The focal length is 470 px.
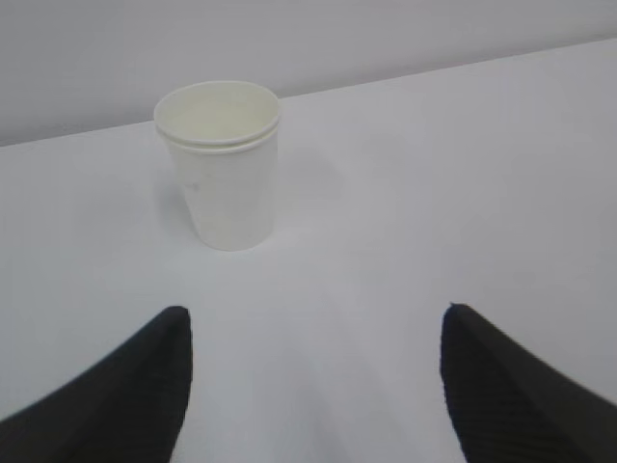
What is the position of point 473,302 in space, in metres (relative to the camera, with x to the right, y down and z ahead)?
(0.092, 0.048, 0.266)

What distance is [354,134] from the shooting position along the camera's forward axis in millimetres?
412

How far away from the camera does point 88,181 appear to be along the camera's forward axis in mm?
362

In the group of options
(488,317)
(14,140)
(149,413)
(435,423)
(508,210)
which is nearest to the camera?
(149,413)

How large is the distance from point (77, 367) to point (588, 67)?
554 mm

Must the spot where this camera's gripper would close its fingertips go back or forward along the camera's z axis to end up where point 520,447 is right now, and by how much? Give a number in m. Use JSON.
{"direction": "back", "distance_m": 0.040}

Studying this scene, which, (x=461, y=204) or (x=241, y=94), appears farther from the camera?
(x=461, y=204)

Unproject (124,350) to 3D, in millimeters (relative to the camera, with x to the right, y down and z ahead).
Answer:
(-36, 27, 95)

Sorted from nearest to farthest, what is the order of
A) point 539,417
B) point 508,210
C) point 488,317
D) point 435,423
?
point 539,417
point 435,423
point 488,317
point 508,210

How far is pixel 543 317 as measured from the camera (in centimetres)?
25.6

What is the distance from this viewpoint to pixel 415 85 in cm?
48.8

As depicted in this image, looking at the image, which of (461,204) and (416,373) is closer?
(416,373)

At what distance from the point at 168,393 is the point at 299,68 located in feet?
1.37

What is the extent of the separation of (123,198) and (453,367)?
0.963 feet

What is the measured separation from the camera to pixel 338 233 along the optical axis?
31.2cm

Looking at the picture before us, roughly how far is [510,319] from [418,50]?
1.150 feet

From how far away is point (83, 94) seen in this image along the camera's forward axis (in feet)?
1.37

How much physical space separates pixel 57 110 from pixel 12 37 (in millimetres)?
69

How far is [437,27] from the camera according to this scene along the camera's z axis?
504 millimetres

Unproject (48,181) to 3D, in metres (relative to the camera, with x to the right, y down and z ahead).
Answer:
(-0.197, -0.026, 0.363)

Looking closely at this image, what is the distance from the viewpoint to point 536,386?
0.265ft

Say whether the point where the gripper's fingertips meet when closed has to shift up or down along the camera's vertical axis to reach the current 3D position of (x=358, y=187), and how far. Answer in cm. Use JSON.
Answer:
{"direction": "up", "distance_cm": 5.6}

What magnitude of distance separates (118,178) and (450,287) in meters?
0.25

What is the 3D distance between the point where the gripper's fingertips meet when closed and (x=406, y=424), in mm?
116

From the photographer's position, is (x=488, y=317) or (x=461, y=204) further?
(x=461, y=204)

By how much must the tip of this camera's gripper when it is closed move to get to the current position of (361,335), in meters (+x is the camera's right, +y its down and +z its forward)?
(0.025, 0.027, 0.130)

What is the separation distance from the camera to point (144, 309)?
26.5cm
